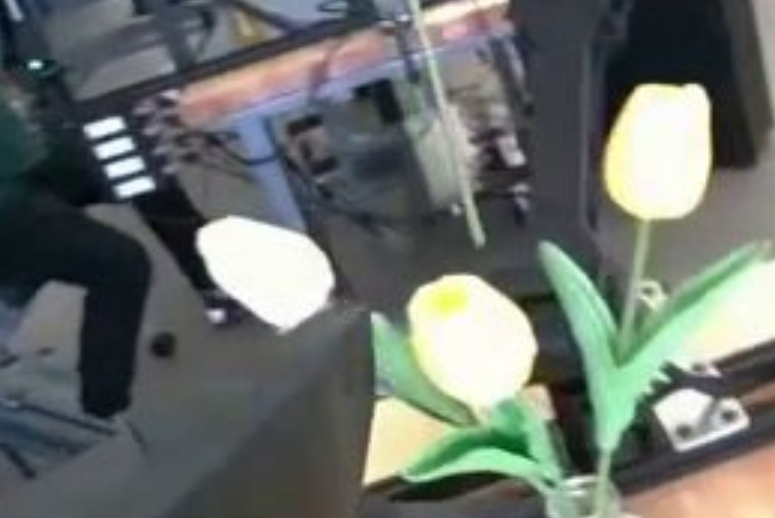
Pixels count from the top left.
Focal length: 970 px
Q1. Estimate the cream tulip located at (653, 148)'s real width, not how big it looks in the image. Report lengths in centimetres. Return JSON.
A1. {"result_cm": 3.6}

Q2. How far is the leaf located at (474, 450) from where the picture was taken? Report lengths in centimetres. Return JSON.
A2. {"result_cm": 34.1}

